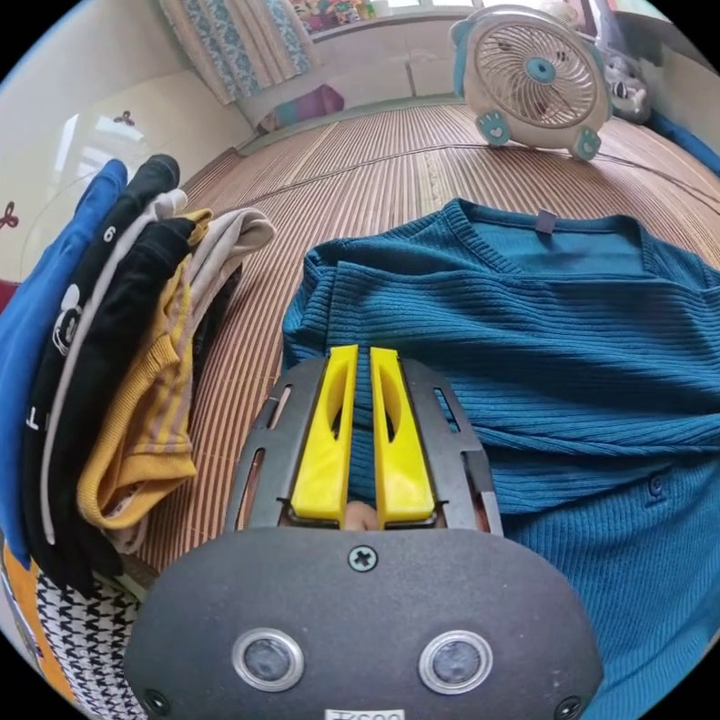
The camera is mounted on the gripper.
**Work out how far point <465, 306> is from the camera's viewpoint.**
Roughly 17.2 cm from the viewpoint.

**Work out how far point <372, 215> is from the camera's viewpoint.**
Roughly 29.8 cm from the viewpoint.

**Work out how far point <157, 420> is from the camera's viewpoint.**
Roughly 17.6 cm from the viewpoint.

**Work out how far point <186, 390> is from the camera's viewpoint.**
Roughly 19.6 cm from the viewpoint.

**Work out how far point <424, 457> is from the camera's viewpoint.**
Roughly 7.5 cm from the viewpoint.

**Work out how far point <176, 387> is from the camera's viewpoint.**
Roughly 19.3 cm from the viewpoint.

